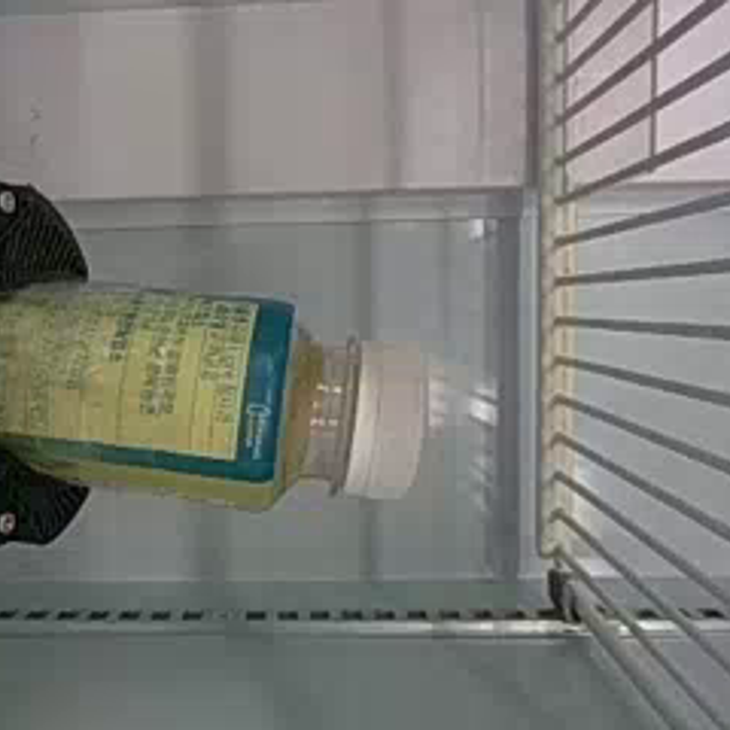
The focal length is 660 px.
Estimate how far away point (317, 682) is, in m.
0.24
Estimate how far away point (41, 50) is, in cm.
29.9
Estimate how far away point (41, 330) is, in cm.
15.0
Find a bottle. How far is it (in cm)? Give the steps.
Pixel: (150, 387)
Edges: (74, 480), (93, 283)
Apparent span = √((93 − 74)² + (480 − 283)²) = 198 px
True span ≈ 4.7 cm
Depth = focal length × true span ÷ apparent span = 660 × 4.7 ÷ 198 = 15.7 cm
